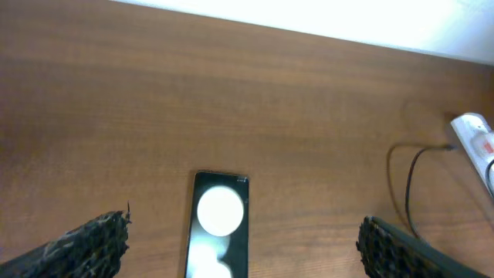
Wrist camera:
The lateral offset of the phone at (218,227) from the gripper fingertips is 1.3 in left.
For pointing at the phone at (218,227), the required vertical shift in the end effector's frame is down.
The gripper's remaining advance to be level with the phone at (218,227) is 5.9 in.
